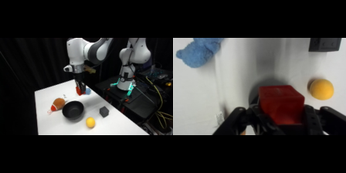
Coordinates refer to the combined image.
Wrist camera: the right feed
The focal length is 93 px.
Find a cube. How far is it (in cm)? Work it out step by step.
Pixel: (280, 105)
Edge pixels: (260, 105), (304, 104)
Size in the image = √((304 − 260)² + (105 − 104)²) = 44 px
Actual size ≈ 6.0 cm
Depth = focal length × actual size / size in the image = 93 × 6.0 / 44 = 12.7 cm
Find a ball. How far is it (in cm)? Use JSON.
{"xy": [321, 88], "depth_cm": 28.0}
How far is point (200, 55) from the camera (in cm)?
23.3
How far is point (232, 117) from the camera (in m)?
0.099
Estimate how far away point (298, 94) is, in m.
0.132
